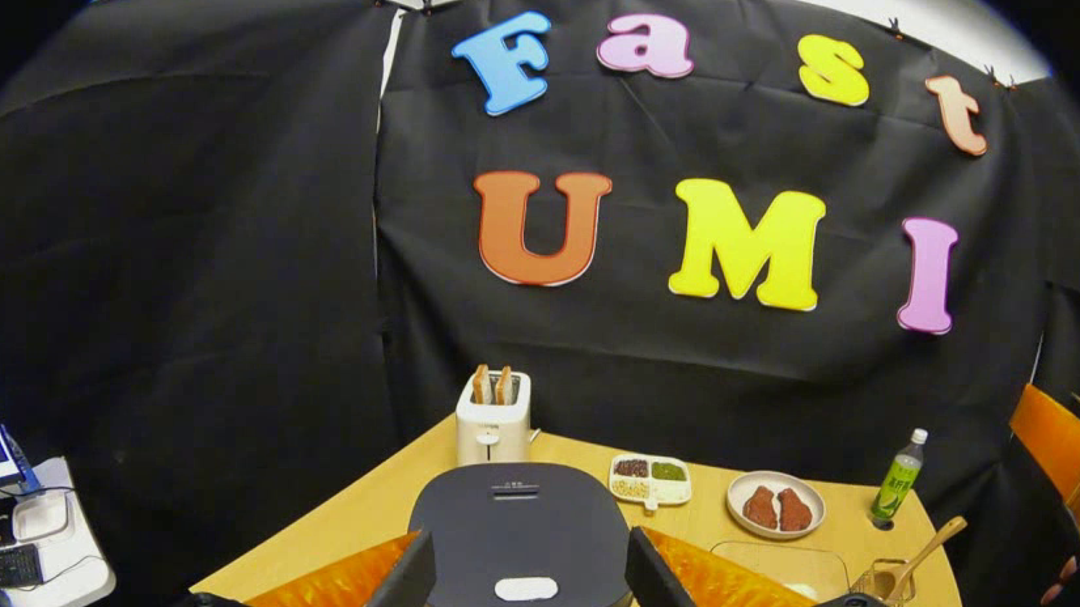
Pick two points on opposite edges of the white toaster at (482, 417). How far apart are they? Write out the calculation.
True size ~ 11.5 cm
Edges: (456, 417), (529, 417)
Apparent size = 529 - 456 = 73 px
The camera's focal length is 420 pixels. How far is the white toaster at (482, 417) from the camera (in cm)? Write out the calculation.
Distance from the camera = focal length * true size / apparent size = 420 * 11.5 / 73 = 66.2 cm
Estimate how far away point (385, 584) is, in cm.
9.7
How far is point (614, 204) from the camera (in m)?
0.814
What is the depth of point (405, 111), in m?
0.844
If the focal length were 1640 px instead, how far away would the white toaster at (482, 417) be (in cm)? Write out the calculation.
Distance from the camera = focal length * true size / apparent size = 1640 * 11.5 / 73 = 258.4 cm
